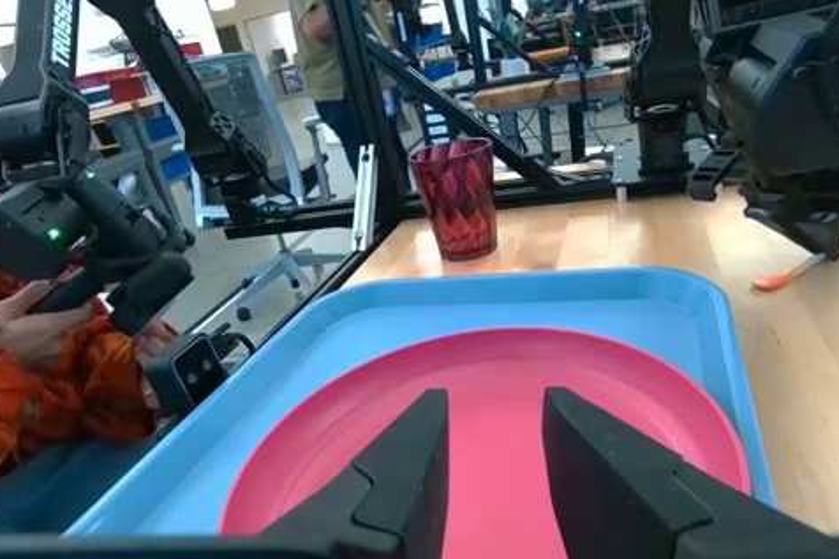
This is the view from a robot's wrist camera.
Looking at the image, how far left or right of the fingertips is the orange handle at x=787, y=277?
About 25 centimetres to the right.

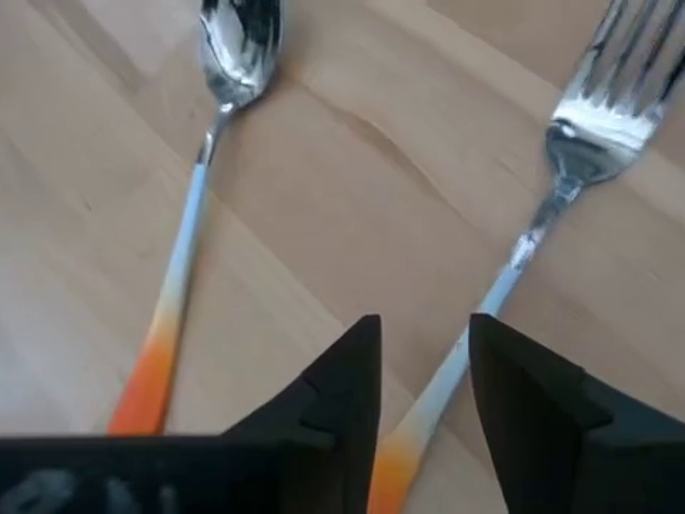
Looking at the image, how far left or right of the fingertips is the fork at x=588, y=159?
About 4 centimetres to the right.

